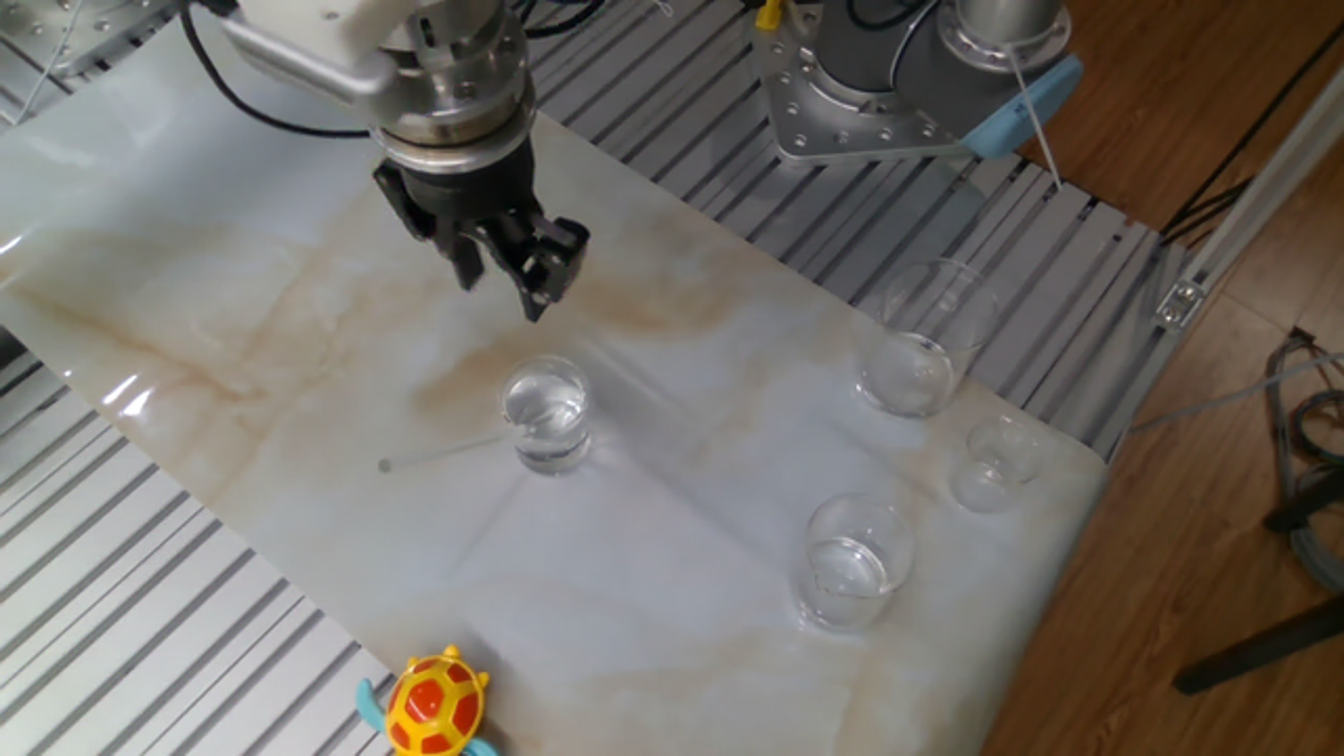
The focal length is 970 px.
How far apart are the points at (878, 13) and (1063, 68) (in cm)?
17.6
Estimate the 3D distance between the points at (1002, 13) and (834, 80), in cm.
23.7
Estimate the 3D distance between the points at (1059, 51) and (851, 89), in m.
0.222
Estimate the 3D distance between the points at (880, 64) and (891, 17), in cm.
4.4
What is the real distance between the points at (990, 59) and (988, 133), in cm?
7.1
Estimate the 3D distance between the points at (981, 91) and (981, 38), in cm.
5.1
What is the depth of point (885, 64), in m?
0.929
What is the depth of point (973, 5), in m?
0.801
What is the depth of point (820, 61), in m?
1.011
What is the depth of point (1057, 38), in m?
0.822
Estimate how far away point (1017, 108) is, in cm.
84.9
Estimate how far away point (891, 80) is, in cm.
93.9
